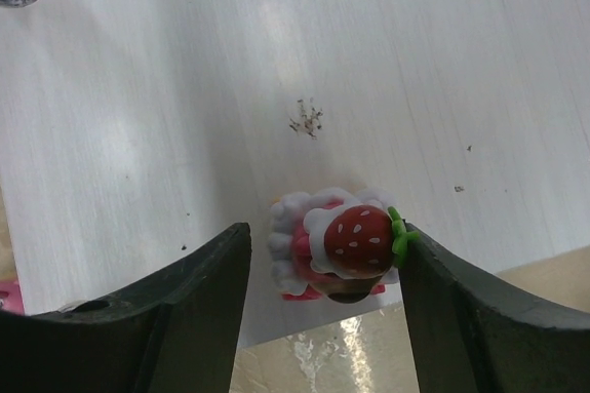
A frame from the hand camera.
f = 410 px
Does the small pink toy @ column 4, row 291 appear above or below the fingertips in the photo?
below

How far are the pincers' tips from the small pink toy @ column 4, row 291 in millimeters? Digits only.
161

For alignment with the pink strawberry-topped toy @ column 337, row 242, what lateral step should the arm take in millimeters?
right 5

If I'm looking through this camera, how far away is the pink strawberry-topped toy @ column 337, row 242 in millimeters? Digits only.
121

